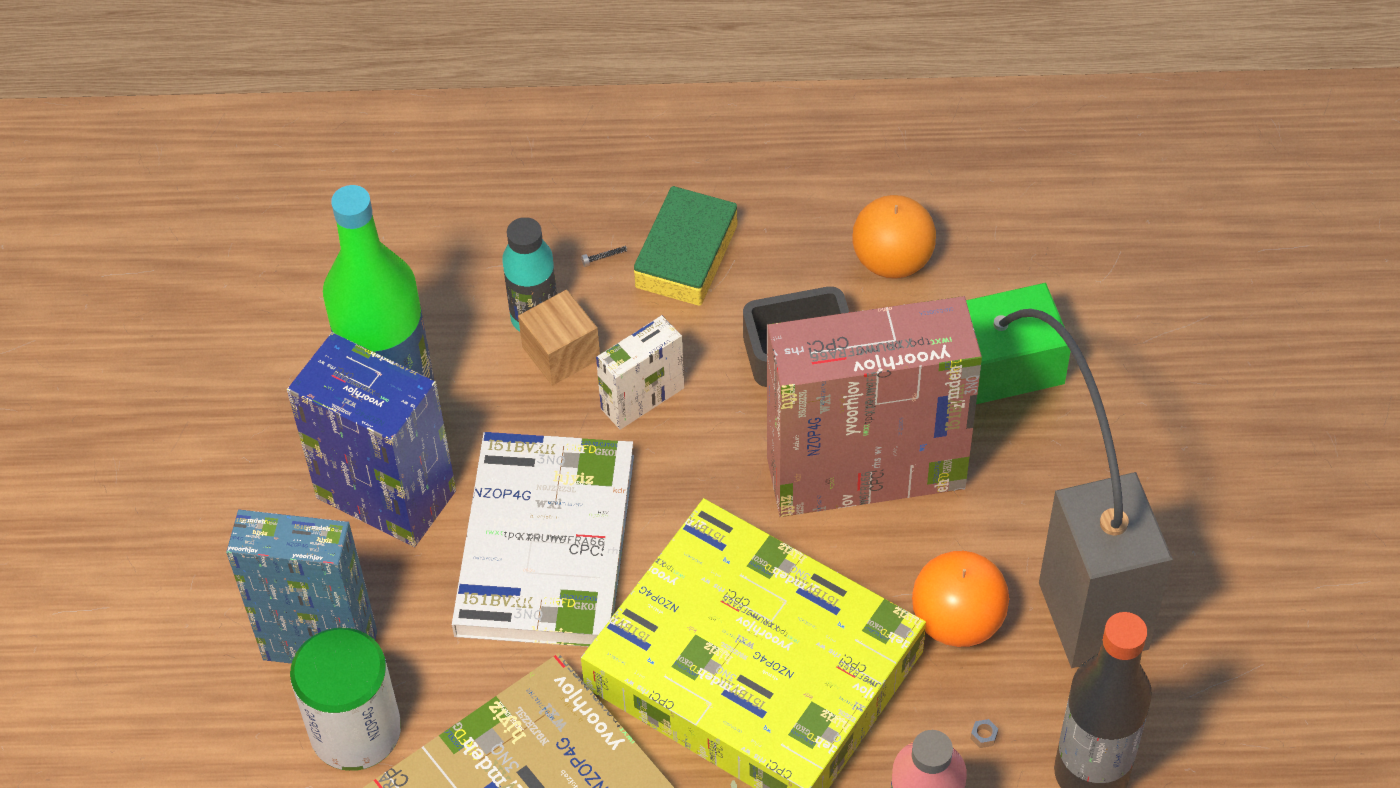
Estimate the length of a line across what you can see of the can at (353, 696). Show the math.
Physical span ≈ 7.1 cm
Edges: (301, 712), (391, 685)
Apparent span = √((391 - 301)² + (712 - 685)²) = 94 px
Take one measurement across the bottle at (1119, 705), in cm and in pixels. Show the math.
Physical span ≈ 5.9 cm
Edges: (1069, 694), (1147, 712)
Apparent span = √((1147 - 1069)² + (712 - 694)²) = 80 px
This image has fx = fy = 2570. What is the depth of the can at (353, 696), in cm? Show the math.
Distance from the camera = focal length × physical span / apparent span = 2570 × 7.1 / 94 = 194.1 cm
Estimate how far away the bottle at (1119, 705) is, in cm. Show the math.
Distance from the camera = focal length × physical span / apparent span = 2570 × 5.9 / 80 = 189.5 cm
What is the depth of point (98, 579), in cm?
215.9
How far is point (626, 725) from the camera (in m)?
2.073
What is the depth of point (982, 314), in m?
2.214
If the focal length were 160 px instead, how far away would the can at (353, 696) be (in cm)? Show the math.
Distance from the camera = focal length × physical span / apparent span = 160 × 7.1 / 94 = 12.1 cm
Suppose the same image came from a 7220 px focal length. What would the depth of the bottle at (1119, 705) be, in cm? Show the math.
Distance from the camera = focal length × physical span / apparent span = 7220 × 5.9 / 80 = 532.5 cm
